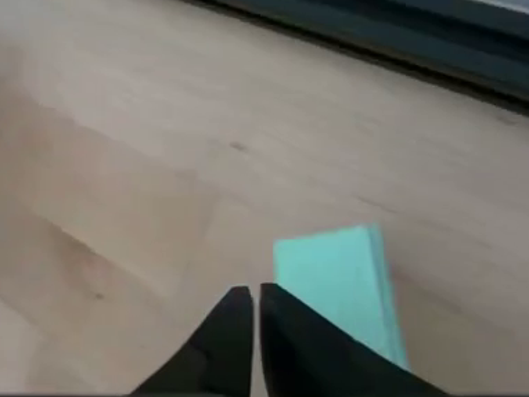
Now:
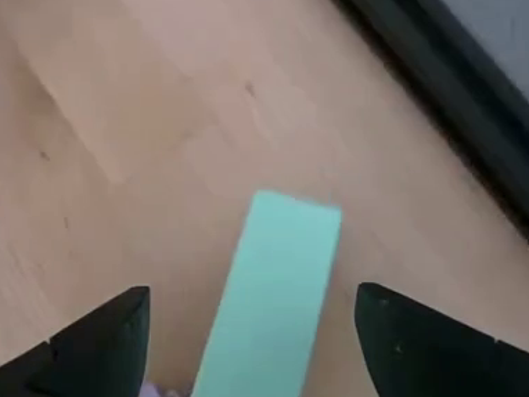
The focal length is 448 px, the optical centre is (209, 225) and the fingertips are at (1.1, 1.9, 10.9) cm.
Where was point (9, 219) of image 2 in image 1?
[96, 364]
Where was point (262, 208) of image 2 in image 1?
[286, 257]
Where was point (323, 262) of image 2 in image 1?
[368, 279]
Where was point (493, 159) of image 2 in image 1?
[501, 85]
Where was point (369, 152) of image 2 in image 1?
[380, 146]
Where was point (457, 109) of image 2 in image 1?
[433, 58]
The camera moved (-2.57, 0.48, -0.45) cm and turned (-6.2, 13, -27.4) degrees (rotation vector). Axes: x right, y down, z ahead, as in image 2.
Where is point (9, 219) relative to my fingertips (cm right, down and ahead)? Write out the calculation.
In image 1: (96, 364)
Lens distortion: small
Corrected for the turn = (96, 364) rotated by (6.2, -13, 27.4) degrees = (-59, 228)
Disparity in x = -59 - 9 = -68 px
Pixels from centre = -59 - 209 = -268 px
Depth = (focal length · move right - pixels from centre · move ahead) / disparity = (448 · (-2.57) - (-268) · (-0.45)) / (-68) = (-1151.36 - 120.6) / (-68) = -1271.96 / (-68) = 18.7 cm
Right of the camera = (x - centre x) · depth / focal length = (9 - 209) · 18.7 / 448 = -8.3 cm
Down from the camera = (y - centre y) · depth / focal length = (219 - 225) · 18.7 / 448 = -0.3 cm
Offset = (right, down, depth) - fingertips = (-8.3, -0.3, 18.7) - (1.1, 1.9, 10.9) = (-9.4, -2.2, 7.8) cm
Would closing now pinch that exact spot? no
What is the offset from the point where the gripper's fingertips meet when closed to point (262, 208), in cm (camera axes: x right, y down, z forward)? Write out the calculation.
In image 1: (286, 257)
Lens distortion: small
Corrected for the turn = (286, 257) rotated by (6.2, -13, 27.4) degrees = (176, 218)
Disparity in x = 176 - 262 = -86 px
Pixels from centre = 176 - 209 = -33 px
Depth = (focal length · move right - pixels from centre · move ahead) / disparity = (448 · (-2.57) - (-33) · (-0.45)) / (-86) = (-1151.36 - 14.85) / (-86) = -1166.21 / (-86) = 13.6 cm
Right of the camera = (x - centre x) · depth / focal length = (262 - 209) · 13.6 / 448 = 1.6 cm
Down from the camera = (y - centre y) · depth / focal length = (208 - 225) · 13.6 / 448 = -0.5 cm
Offset = (right, down, depth) - fingertips = (1.6, -0.5, 13.6) - (1.1, 1.9, 10.9) = (0.5, -2.4, 2.7) cm
Would closing now pinch that exact spot? no
